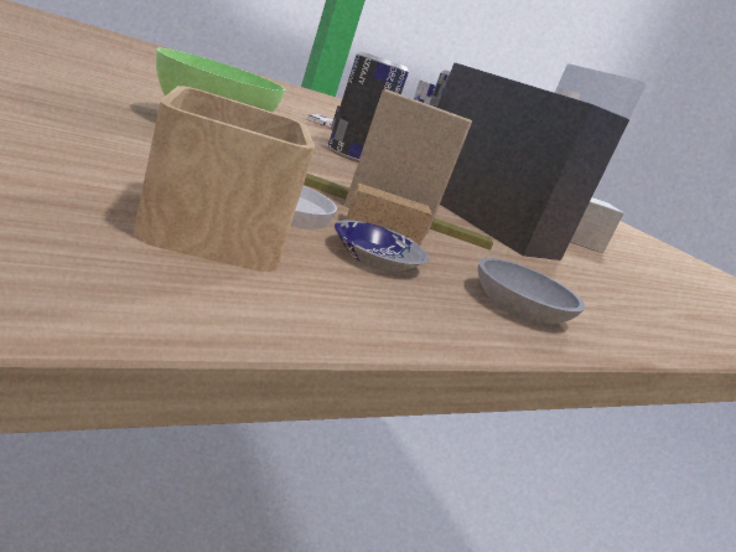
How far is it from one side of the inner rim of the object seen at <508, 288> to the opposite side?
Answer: Approx. 6.6 centimetres.
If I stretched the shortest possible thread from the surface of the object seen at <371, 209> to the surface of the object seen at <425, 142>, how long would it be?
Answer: Approx. 1.1 centimetres.
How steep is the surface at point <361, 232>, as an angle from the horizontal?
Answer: Approx. 43°.
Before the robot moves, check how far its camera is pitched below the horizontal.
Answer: Approx. 20°.
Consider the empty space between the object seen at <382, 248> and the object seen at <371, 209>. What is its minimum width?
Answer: Approx. 1.7 centimetres.
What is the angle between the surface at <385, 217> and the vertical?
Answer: Approx. 0°.
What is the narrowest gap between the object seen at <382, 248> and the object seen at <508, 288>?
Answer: Approx. 3.4 centimetres.
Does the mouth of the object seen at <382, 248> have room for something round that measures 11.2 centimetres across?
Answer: No.
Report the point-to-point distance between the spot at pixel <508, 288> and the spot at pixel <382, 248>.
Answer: Approx. 9.1 centimetres.
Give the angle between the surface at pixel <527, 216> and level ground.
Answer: Approx. 90°.
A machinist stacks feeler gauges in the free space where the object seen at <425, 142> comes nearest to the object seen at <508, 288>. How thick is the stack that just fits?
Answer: Approx. 7.1 centimetres.
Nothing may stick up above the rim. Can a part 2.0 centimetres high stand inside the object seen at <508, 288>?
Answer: No.
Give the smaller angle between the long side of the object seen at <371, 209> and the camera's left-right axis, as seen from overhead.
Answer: Approx. 1°.
